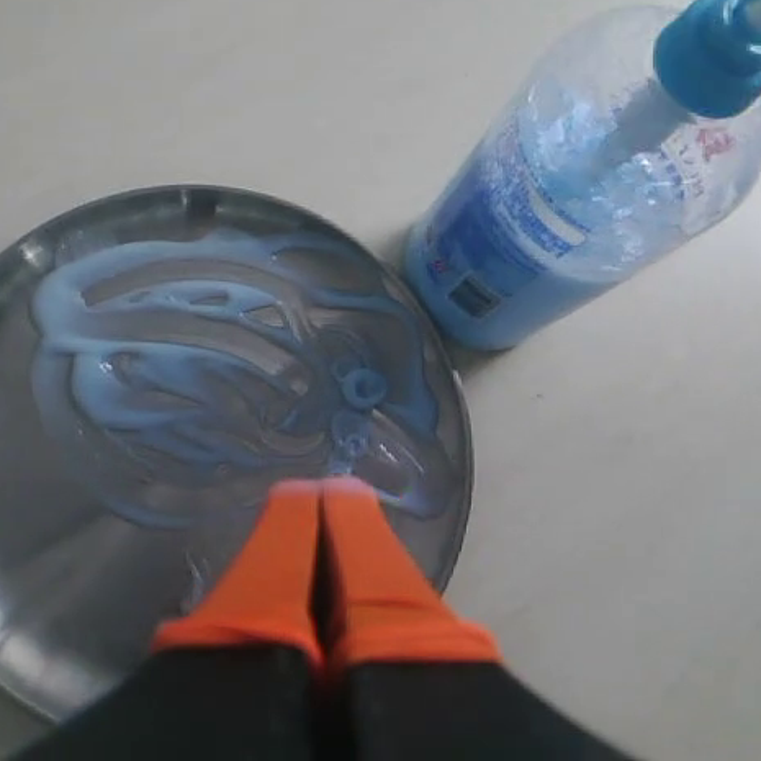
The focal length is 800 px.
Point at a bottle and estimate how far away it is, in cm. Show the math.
Location: (632, 143)
Edge pixels: (567, 36), (692, 236)
Size in the image = √((692 - 567)² + (236 - 36)²) = 236 px
Real size ≈ 8.2 cm
Distance from the camera = focal length × real size / size in the image = 800 × 8.2 / 236 = 27.8 cm
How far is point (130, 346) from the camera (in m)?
0.384
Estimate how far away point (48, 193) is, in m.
0.403
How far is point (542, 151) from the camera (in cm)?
28.0
